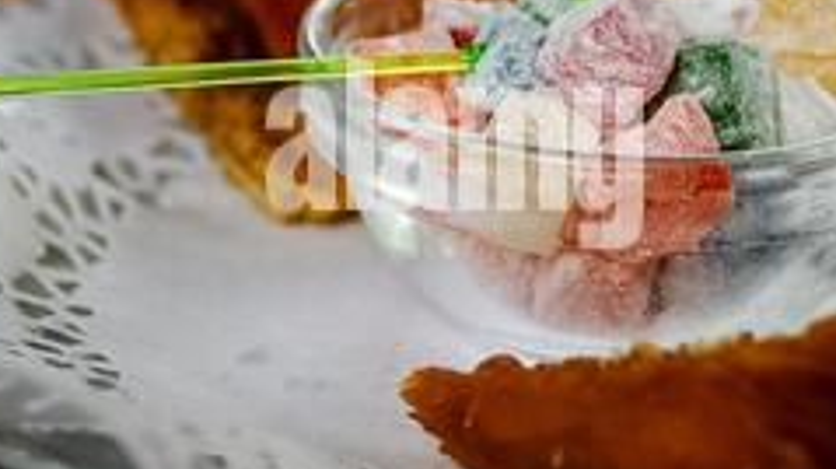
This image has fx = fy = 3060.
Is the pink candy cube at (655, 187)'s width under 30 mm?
Yes.
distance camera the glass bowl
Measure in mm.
About 348 mm.
